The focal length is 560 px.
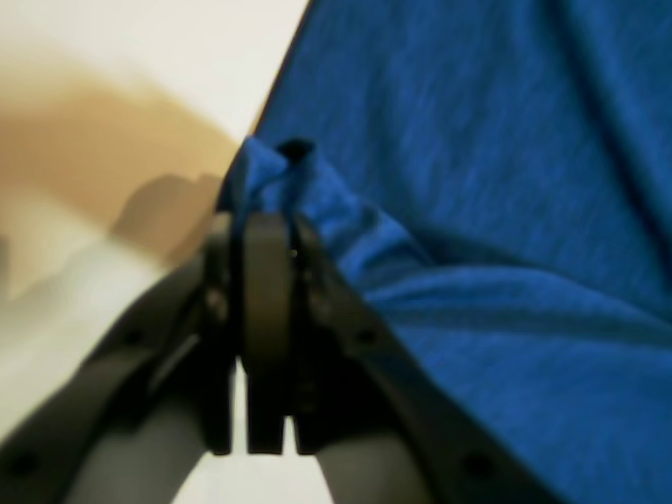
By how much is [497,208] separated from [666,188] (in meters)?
0.057

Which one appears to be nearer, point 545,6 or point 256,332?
point 256,332

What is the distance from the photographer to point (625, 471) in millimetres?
201

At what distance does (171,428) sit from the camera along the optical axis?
0.082 meters

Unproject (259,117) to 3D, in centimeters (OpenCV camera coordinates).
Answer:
(-2.6, -4.5, 19.0)

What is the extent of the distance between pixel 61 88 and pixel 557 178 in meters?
0.172

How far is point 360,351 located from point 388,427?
0.014 metres

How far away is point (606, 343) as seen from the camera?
20.5 centimetres

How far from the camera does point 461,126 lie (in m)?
0.202

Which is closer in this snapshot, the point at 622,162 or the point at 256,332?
the point at 256,332

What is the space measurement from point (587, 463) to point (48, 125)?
0.702ft

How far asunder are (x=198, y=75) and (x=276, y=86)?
0.026 metres

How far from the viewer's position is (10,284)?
0.593 ft

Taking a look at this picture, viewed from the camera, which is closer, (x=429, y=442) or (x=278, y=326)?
(x=429, y=442)

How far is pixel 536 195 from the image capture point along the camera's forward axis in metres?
0.207

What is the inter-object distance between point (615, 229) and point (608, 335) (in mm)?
37

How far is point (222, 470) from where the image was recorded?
19.7 cm

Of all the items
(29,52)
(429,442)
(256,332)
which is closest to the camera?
(429,442)

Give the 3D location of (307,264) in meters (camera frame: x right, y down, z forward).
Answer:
(-0.006, 0.002, 0.105)

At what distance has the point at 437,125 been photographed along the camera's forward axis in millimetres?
201

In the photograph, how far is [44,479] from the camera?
0.055 meters

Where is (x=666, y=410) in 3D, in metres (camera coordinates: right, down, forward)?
(0.109, 0.054, 0.202)

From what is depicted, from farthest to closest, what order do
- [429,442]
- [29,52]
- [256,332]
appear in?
[29,52] > [256,332] > [429,442]
